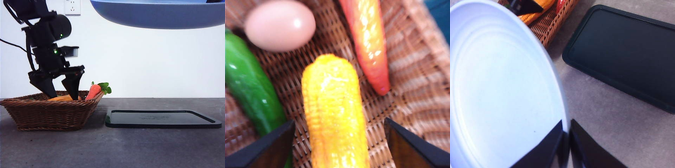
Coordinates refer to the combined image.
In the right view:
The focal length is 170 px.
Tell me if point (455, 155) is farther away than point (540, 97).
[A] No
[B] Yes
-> B
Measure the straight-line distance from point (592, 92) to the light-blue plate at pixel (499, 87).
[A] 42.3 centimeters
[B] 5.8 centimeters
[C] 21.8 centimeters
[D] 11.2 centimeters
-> C
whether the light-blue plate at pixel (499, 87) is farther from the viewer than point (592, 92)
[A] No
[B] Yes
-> A
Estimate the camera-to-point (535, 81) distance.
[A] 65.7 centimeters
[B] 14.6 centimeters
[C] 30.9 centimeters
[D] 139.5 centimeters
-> B
